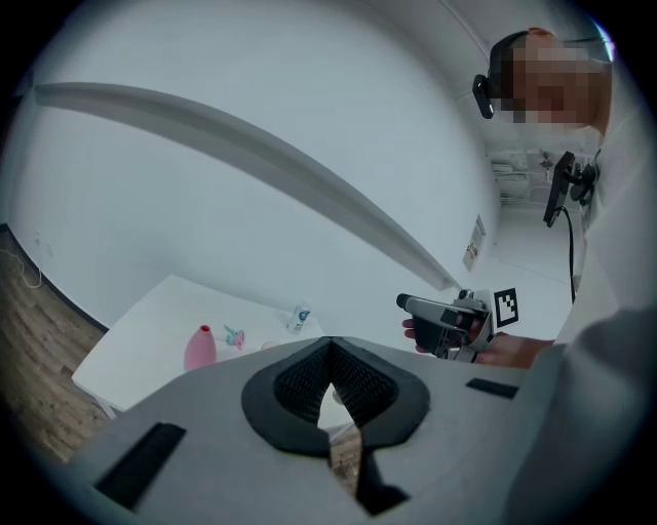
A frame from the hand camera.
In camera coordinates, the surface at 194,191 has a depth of five hundred fifty millimetres.
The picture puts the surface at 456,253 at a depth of one thousand two hundred three millimetres.
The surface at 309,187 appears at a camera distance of seven hundred fifty-three millimetres.
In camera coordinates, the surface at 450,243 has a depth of one thousand one hundred eighteen millimetres.
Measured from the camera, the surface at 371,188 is seven hundred fifteen millimetres away.
